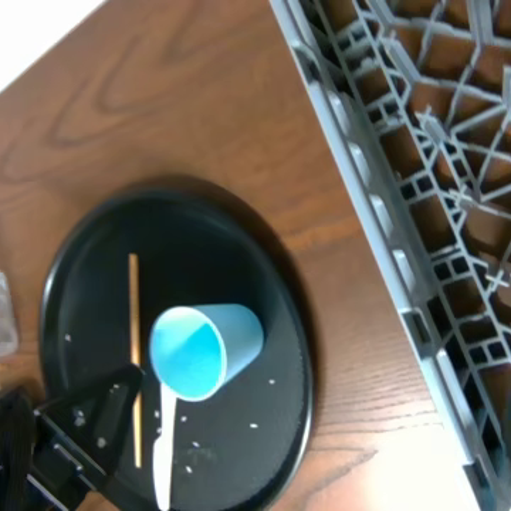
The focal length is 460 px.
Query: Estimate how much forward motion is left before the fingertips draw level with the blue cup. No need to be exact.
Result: 10 in.
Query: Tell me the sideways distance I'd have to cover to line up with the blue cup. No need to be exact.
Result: 3 in to the left.
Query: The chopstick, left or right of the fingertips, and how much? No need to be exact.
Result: 6 in to the left.
